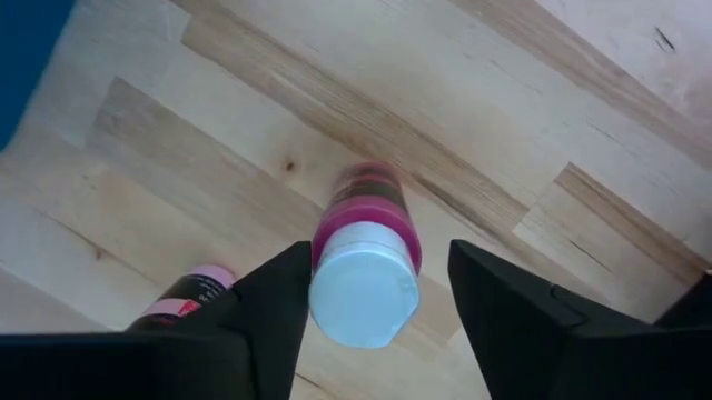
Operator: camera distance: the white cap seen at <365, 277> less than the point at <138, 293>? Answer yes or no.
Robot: Yes
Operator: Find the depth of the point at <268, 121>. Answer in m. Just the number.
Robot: 0.174
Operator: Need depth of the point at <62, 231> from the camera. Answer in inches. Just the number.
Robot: 7.7
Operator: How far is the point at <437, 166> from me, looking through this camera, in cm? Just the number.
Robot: 17.5
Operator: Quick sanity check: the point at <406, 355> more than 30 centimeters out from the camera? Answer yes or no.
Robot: No
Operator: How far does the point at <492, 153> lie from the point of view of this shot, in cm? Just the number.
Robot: 17.2
